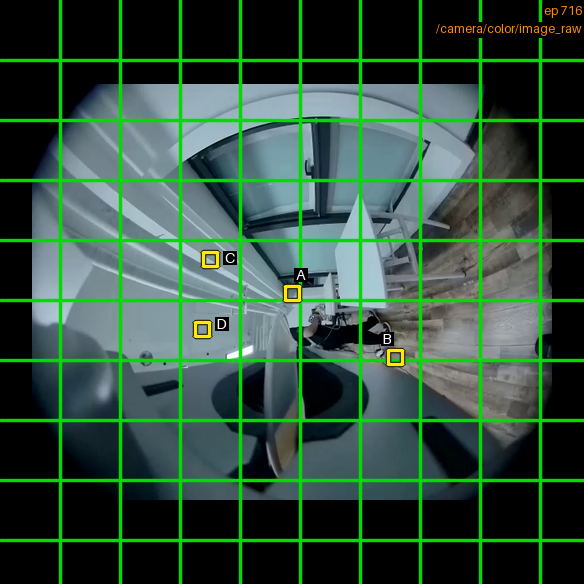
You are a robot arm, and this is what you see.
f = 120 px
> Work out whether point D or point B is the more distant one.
Point D, it's more distant.
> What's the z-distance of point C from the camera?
1.07 meters from the camera.
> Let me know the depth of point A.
Roughly 3.61 meters.
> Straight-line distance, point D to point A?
Roughly 2.45 meters.
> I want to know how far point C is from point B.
Looks like 2.38 meters.
